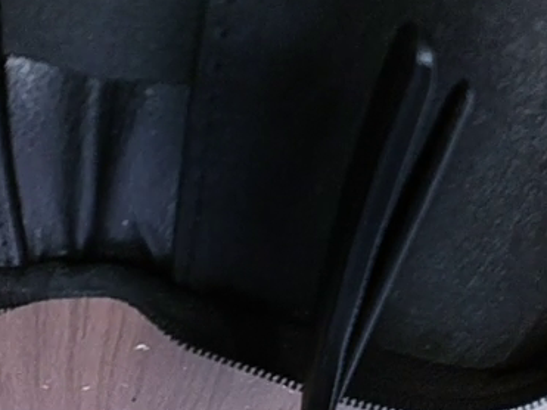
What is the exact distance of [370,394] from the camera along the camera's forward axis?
100 mm

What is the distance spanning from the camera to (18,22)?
0.063m

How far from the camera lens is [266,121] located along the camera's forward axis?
0.078 metres

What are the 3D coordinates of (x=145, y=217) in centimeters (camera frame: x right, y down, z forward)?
(-2.4, 0.3, 9.3)

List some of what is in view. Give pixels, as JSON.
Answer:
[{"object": "thin black clip", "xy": [389, 202]}]

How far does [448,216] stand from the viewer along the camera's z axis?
3.25 inches

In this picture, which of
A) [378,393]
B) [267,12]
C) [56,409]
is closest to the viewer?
[267,12]

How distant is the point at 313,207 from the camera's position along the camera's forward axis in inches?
3.43

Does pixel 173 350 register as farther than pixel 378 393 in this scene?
Yes

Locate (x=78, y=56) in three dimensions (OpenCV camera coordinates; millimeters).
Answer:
(-29, -22, 69)

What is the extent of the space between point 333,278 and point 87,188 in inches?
1.88

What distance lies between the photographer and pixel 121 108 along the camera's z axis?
0.077 m

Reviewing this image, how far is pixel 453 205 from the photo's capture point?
81 millimetres

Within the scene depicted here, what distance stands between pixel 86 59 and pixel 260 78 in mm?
27

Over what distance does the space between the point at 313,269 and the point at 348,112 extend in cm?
3.4

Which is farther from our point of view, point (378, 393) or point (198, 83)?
point (378, 393)

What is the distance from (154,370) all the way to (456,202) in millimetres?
103

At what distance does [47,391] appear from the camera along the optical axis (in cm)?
13.7
